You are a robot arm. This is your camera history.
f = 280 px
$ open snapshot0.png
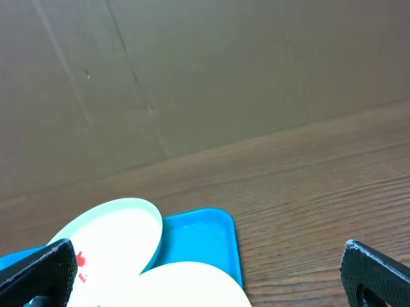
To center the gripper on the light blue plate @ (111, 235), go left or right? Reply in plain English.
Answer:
Left.
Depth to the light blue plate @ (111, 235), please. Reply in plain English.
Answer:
42.0 centimetres or so.
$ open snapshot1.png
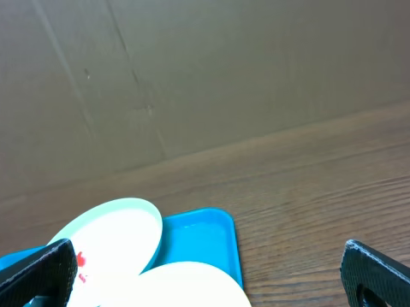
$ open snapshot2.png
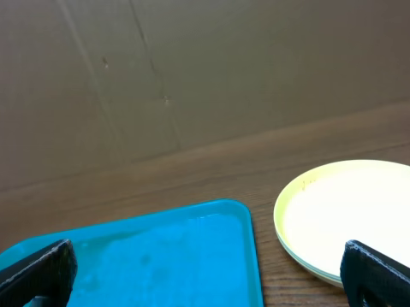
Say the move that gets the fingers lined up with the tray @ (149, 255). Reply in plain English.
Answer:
7.6 centimetres left and 20.2 centimetres down, then it's aligned.
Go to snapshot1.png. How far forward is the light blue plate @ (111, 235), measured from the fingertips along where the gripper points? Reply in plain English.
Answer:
Roughly 25.7 centimetres.
